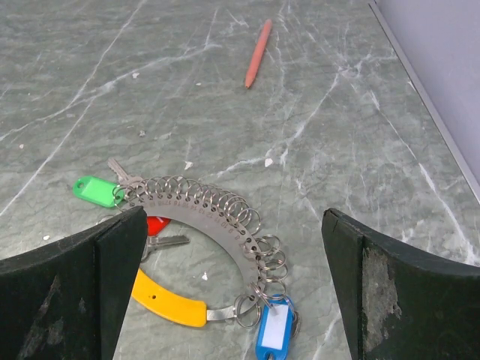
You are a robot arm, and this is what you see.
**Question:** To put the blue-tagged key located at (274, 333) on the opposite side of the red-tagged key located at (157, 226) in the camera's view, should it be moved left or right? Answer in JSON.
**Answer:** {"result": "left"}

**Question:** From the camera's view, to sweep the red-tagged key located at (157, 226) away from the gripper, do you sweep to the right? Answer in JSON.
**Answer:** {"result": "no"}

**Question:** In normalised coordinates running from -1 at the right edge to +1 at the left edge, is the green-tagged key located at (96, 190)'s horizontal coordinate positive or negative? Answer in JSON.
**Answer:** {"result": "positive"}

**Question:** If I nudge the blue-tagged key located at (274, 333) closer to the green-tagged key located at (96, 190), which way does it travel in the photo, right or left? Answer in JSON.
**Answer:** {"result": "left"}

